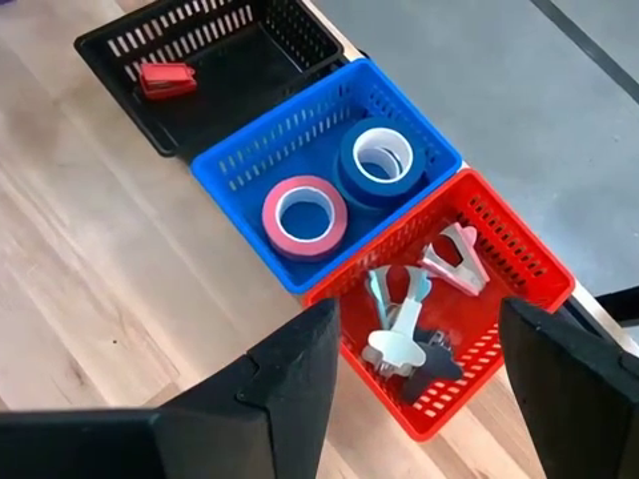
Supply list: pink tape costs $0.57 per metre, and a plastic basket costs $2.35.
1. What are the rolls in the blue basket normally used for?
Sticking or masking things
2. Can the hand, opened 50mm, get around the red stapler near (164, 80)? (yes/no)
yes
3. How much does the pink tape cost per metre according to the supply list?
The pink tape costs $0.57 per metre.
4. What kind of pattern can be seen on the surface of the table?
The table has a light wood-grain pattern.
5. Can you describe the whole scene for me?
Three plastic baskets, black, blue and red, sit in a row along the edge of a wooden table. They hold small office supplies, and a grey floor is visible beyond the table. Two dark gripper fingers reach in from the bottom of the view.
